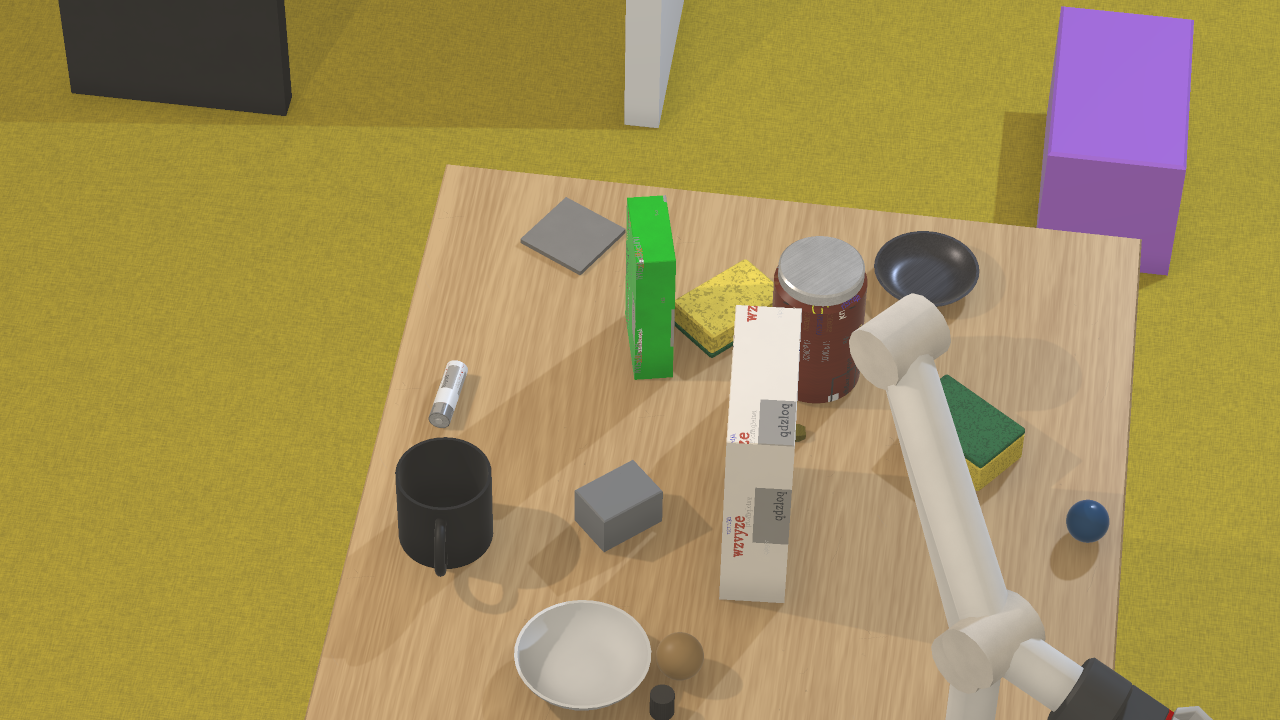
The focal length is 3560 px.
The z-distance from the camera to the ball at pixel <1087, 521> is 3.3 m.
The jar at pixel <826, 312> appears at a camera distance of 3.3 m.
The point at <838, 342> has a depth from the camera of 3.3 m.
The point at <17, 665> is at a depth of 4.3 m.
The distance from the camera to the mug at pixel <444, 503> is 3.3 m.
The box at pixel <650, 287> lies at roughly 3.3 m from the camera.
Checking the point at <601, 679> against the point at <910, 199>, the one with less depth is the point at <601, 679>.
